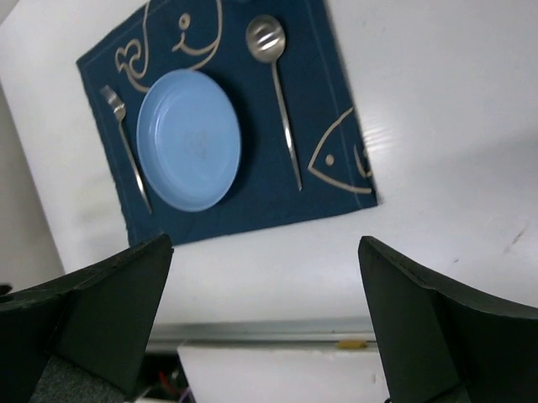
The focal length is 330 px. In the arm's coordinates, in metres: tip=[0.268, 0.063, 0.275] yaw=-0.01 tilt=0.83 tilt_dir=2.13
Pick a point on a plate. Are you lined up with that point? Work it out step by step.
Plate: pixel (188, 138)
Spot straight below the gripper: (391, 176)
Error right in the image ≈ -0.296 m
Error up in the image ≈ 0.038 m
Image right, in the arm's axes = (cos(yaw), sin(yaw)) = (cos(-0.01), sin(-0.01)) = (1.000, -0.010)
Image up, in the arm's axes = (-sin(yaw), cos(yaw)) = (0.010, 1.000)
Move = error right × image right + error up × image up = -0.296 × (1.000, -0.010) + 0.038 × (0.010, 1.000) = (-0.296, 0.041) m
Goal = tip + move = (0.268, 0.063) + (-0.296, 0.041) = (-0.028, 0.104) m
Length of the move = √((-0.296)² + 0.041²) = 0.299 m
Lined up (within 0.02 m)? 0.299 ≥ 0.02, so no
